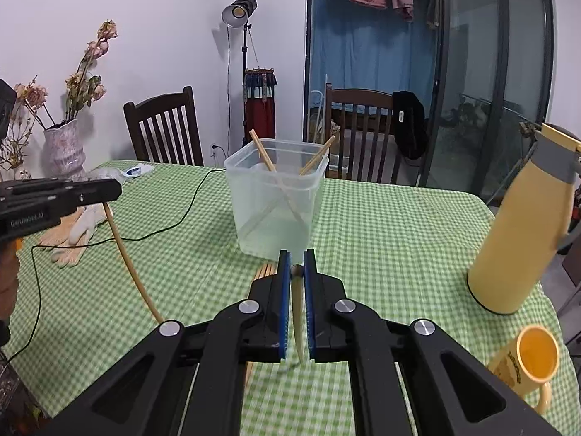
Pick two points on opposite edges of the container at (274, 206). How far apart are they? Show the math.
Actual size ≈ 22.1 cm
Opposite edges: (264, 258), (279, 140)
Apparent size = √((279 - 264)² + (258 - 140)²) = 119 px
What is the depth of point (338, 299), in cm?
8.8
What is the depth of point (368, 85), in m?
2.873
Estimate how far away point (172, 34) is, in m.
1.059
